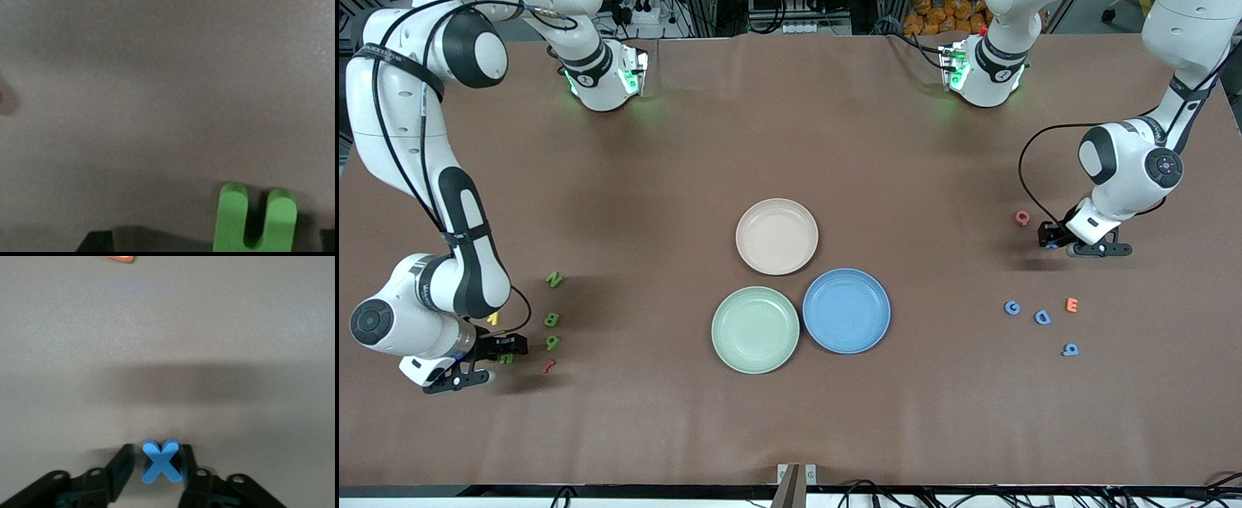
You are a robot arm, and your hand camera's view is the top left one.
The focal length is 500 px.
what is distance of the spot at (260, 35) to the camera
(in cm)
14.3 cm
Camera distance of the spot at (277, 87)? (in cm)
14.6 cm
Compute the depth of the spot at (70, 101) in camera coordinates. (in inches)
6.2 in
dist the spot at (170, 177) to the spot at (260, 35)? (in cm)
5.1 cm
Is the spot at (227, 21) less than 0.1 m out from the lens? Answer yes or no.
No
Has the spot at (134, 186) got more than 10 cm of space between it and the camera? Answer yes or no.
Yes
